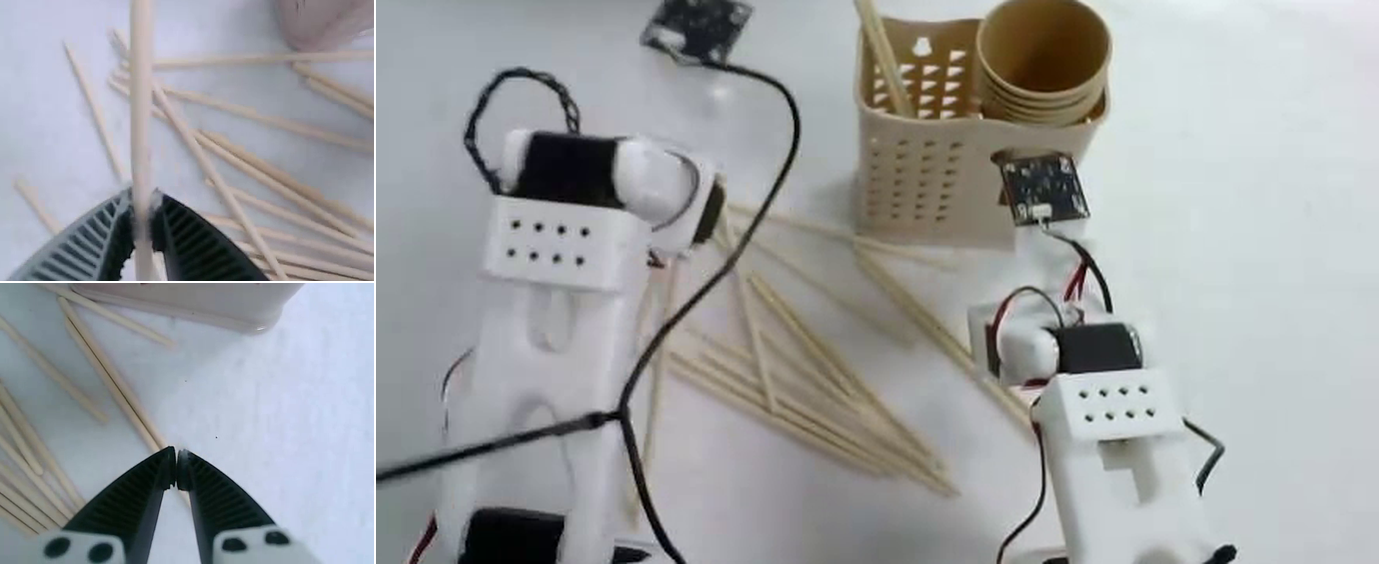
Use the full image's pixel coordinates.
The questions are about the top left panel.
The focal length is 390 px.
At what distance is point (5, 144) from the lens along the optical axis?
0.249m

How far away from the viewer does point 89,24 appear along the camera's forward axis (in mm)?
238

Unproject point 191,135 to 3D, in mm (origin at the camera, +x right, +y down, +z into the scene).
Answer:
(3, -3, 245)

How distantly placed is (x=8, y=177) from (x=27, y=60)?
7.9 centimetres

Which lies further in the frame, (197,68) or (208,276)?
(197,68)

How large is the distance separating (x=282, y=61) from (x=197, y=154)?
0.076 m

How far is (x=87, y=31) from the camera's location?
0.238 meters

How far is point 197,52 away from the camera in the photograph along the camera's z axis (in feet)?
0.781

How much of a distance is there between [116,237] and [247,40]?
16.4 cm

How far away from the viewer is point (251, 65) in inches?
9.41

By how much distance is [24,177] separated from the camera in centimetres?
25.1

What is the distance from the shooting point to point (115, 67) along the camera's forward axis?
0.791ft

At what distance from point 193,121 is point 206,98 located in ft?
0.052

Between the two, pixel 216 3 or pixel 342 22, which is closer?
pixel 342 22

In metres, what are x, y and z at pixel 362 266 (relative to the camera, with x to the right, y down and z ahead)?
(0.109, 0.078, 0.257)

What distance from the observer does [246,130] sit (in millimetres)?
245

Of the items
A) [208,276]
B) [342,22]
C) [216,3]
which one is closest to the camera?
[208,276]

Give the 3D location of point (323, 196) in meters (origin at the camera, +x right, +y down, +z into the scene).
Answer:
(0.084, 0.034, 0.252)

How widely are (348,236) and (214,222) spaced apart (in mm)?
83

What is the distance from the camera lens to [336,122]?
0.805 feet

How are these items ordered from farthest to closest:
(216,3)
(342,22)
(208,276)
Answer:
(216,3) → (342,22) → (208,276)

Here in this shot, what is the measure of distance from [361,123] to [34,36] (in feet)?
0.689
